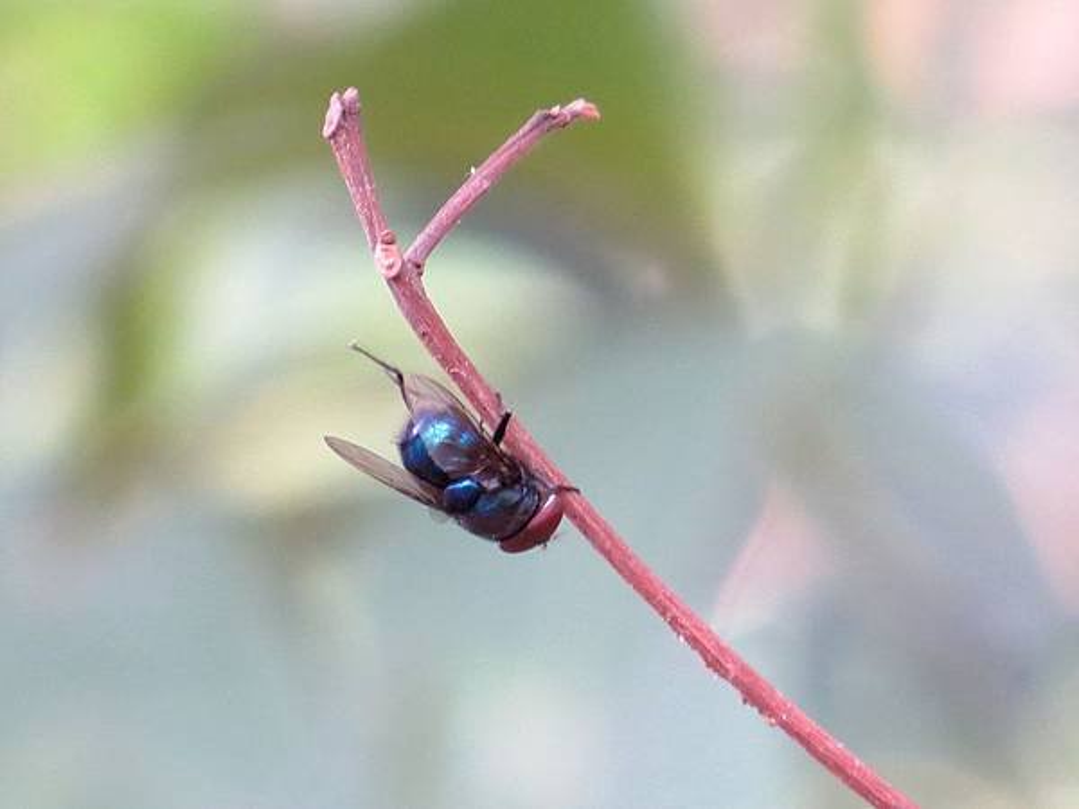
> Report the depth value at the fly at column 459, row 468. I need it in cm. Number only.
8.2
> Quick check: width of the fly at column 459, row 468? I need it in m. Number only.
0.006
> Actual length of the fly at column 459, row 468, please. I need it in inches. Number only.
0.5
